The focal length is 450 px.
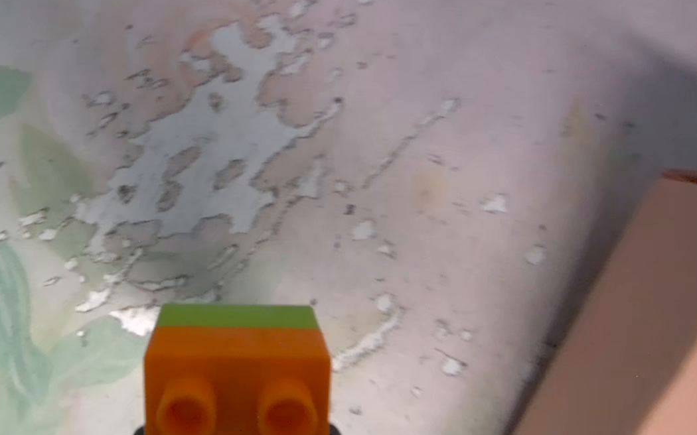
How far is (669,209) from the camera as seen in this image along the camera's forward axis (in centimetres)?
15.9

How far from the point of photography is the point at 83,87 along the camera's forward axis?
127mm

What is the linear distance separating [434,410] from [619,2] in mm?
150

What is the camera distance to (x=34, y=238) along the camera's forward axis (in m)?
0.129

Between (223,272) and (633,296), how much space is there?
0.125 metres

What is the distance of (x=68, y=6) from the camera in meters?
0.123

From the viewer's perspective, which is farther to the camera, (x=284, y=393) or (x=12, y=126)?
(x=12, y=126)

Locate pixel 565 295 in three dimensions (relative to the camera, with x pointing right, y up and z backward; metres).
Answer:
(0.074, -0.026, -0.191)

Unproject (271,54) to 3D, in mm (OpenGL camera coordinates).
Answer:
(-26, 51, -146)

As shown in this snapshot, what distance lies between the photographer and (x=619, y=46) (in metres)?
0.184

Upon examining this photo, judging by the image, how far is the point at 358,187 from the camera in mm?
161

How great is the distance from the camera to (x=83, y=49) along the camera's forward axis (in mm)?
126

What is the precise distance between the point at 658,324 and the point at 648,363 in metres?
0.010

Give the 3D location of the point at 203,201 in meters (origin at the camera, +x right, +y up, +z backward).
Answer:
(-0.050, 0.004, -0.145)

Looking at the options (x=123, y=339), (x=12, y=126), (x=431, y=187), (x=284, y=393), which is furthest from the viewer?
(x=431, y=187)

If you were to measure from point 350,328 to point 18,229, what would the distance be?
0.391 feet

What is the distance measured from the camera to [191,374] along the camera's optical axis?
7.2 cm

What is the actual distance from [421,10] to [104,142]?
116mm

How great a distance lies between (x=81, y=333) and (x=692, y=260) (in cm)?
18.1

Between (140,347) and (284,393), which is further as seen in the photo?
(140,347)

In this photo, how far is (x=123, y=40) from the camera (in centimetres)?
12.9

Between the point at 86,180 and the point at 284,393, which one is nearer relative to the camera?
the point at 284,393

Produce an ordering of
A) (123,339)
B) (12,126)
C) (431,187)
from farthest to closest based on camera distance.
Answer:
(431,187)
(123,339)
(12,126)
